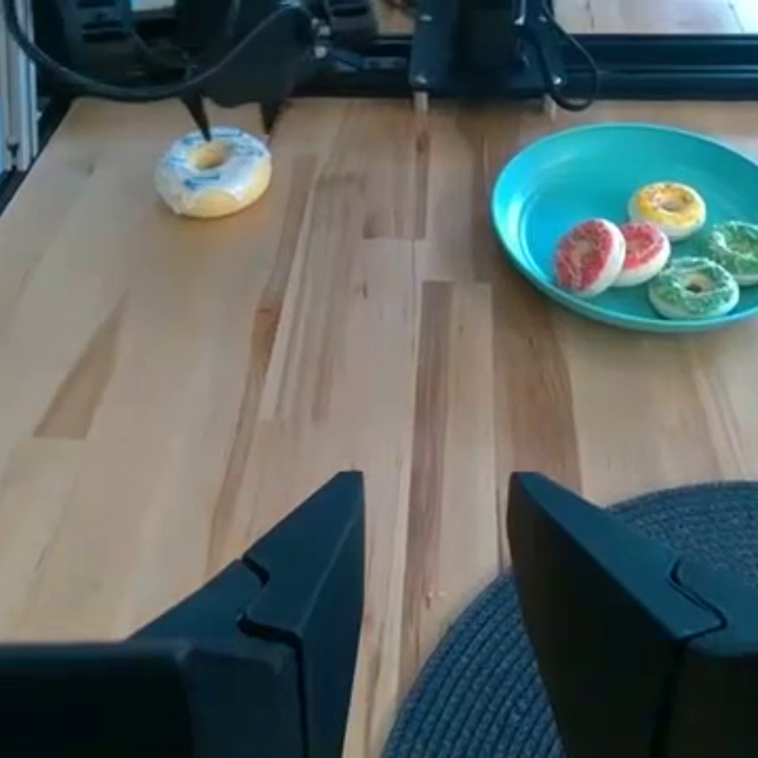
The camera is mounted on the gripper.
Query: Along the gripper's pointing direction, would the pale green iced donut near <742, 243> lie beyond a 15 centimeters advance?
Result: Yes.
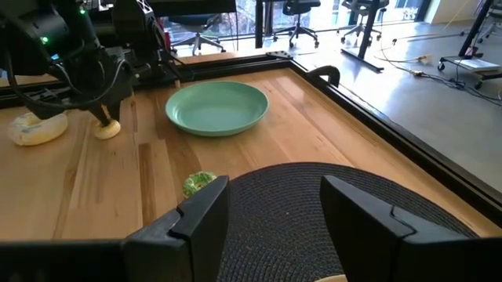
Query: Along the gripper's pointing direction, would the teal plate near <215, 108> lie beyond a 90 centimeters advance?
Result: No.
